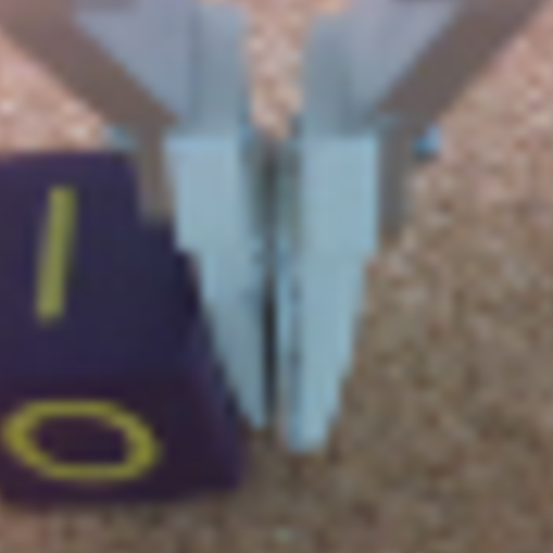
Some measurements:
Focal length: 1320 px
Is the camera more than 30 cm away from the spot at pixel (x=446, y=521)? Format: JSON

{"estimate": false}

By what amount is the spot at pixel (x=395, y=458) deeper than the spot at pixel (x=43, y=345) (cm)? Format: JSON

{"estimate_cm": 3.8}

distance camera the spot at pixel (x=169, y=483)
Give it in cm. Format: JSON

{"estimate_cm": 17.7}

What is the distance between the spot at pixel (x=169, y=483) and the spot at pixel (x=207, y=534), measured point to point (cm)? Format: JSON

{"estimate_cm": 1.2}

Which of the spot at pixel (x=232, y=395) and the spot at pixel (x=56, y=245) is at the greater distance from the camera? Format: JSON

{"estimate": "spot at pixel (x=232, y=395)"}

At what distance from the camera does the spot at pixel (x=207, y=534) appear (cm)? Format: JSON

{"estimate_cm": 18.5}

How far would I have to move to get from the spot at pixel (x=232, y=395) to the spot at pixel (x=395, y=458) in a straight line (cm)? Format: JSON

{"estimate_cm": 4.1}

